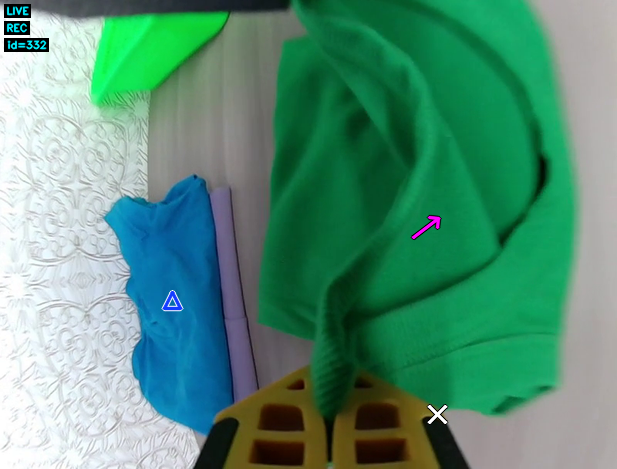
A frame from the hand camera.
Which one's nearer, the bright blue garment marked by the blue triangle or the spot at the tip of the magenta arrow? Going with the spot at the tip of the magenta arrow.
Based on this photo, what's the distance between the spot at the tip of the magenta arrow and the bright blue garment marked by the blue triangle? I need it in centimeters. roughly 22.5 centimetres
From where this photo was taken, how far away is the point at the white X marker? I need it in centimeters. About 6.1 centimetres from the camera.
